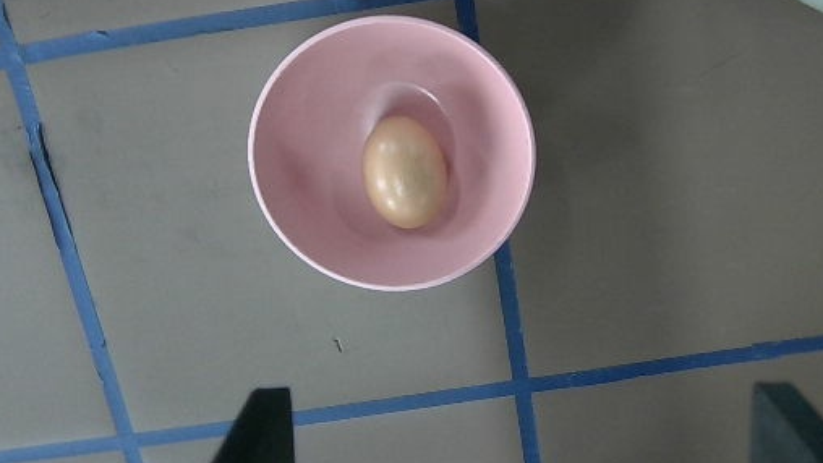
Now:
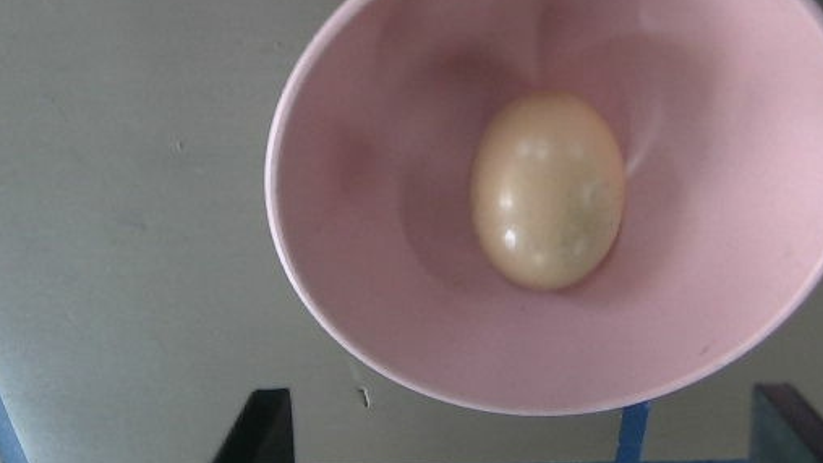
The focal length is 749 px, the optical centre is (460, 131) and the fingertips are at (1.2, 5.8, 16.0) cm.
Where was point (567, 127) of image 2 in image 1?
[403, 132]
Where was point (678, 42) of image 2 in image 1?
[457, 87]
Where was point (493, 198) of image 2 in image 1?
[374, 181]
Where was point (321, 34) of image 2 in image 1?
[264, 92]
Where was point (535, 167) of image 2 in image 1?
[389, 156]
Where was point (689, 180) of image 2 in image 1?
[489, 162]
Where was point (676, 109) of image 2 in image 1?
[470, 122]
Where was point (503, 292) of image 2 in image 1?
[397, 241]
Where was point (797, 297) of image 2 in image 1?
[524, 199]
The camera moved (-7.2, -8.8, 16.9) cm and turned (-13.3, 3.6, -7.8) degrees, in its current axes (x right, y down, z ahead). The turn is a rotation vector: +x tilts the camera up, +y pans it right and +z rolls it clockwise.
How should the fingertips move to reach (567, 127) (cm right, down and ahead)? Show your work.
Same point in image 1: (403, 132)
Lens distortion: small
Without the rotation = (403, 132) rotated by (13.3, -3.6, 7.8) degrees = (366, -57)
Shift in x = 366 − 567 = -201 px
Pixels from centre = 366 − 460 = -94 px
Depth = (focal length × move right − pixels from centre × move ahead) / shift = (749 × (-7.2) − (-94) × 16.9) / (-201) = (-5392.8 − (-1588.6)) / (-201) = -3804.2 / (-201) = 18.9 cm
Right of the camera = (x − centre x) × depth / focal length = (567 − 460) × 18.9 / 749 = 2.7 cm
Down from the camera = (y − centre y) × depth / focal length = (127 − 131) × 18.9 / 749 = -0.1 cm
Offset = (right, down, depth) − fingertips = (2.7, -0.1, 18.9) − (1.2, 5.8, 16.0) = (1.5, -5.9, 2.9) cm
Between the fingers? no
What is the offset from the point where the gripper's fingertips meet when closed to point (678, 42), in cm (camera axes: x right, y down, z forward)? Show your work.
Same point in image 1: (457, 87)
Lens distortion: small
Without the rotation = (457, 87) rotated by (13.3, -3.6, 7.8) degrees = (427, -96)
Shift in x = 427 − 678 = -251 px
Pixels from centre = 427 − 460 = -33 px
Depth = (focal length × move right − pixels from centre × move ahead) / shift = (749 × (-7.2) − (-33) × 16.9) / (-251) = (-5392.8 − (-557.7)) / (-251) = -4835.1 / (-251) = 19.3 cm
Right of the camera = (x − centre x) × depth / focal length = (678 − 460) × 19.3 / 749 = 5.6 cm
Down from the camera = (y − centre y) × depth / focal length = (42 − 131) × 19.3 / 749 = -2.3 cm
Offset = (right, down, depth) − fingertips = (5.6, -2.3, 19.3) − (1.2, 5.8, 16.0) = (4.4, -8.1, 3.3) cm
Between the fingers? no
